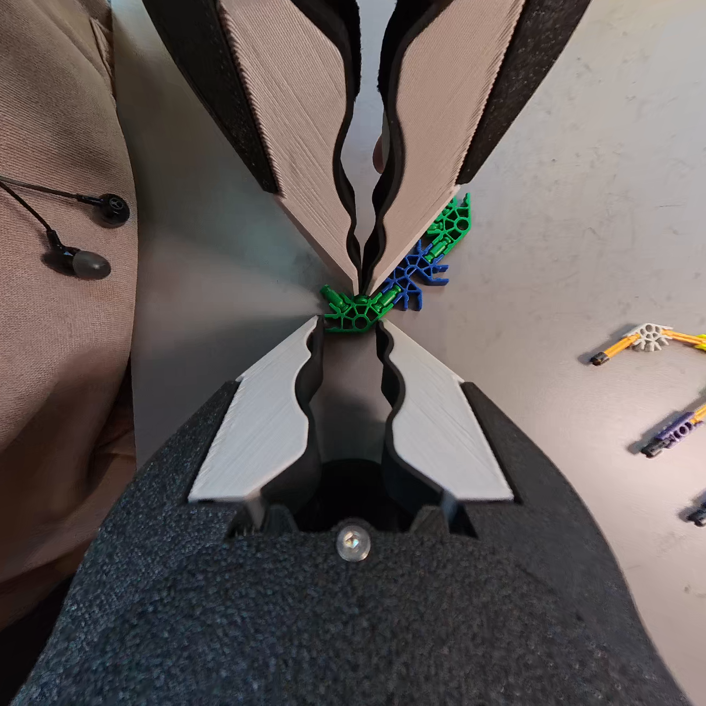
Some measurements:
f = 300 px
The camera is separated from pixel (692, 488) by 0.143 meters.
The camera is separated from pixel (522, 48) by 0.067 meters.
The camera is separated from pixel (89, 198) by 0.134 meters.
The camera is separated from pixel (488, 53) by 0.067 meters.
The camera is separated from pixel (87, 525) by 0.154 meters.
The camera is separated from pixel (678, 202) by 0.164 meters.
